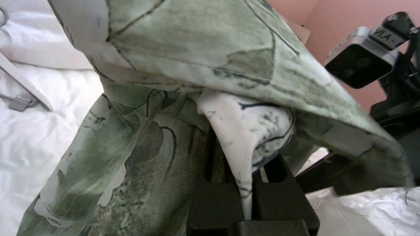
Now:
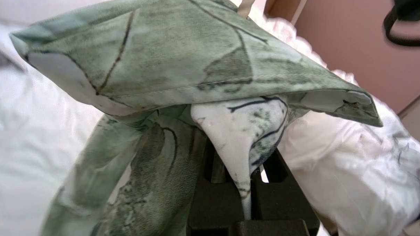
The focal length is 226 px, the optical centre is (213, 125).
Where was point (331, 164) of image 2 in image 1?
[336, 202]
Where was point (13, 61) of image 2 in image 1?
[42, 100]
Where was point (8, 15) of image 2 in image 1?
[42, 58]
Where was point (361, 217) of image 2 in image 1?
out of view
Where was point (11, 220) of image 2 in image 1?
out of view
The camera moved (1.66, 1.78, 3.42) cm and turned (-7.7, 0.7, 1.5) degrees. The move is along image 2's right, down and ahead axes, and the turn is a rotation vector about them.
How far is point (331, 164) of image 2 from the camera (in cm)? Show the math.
Same point in image 1: (336, 202)
Lens distortion: small
Corrected for the turn = (336, 202) rotated by (7.7, -0.7, -1.5) degrees = (330, 166)
Parallax in y = 166 - 164 = 2 px, too small to triangulate
Estimated depth ~ 93.7 cm
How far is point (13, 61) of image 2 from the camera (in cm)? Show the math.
Same point in image 1: (42, 100)
Lens distortion: small
Corrected for the turn = (42, 100) rotated by (7.7, -0.7, -1.5) degrees = (33, 73)
Parallax in x = 33 - 13 = 20 px
Pixels from centre = 33 - 213 = -180 px
Depth = (focal length * move right - pixels from centre * move ahead) / parallax = (226 * 1.66 - (-180) * 3.42) / 20 = (375.16 - (-615.6)) / 20 = 990.76 / 20 = 49.5 cm
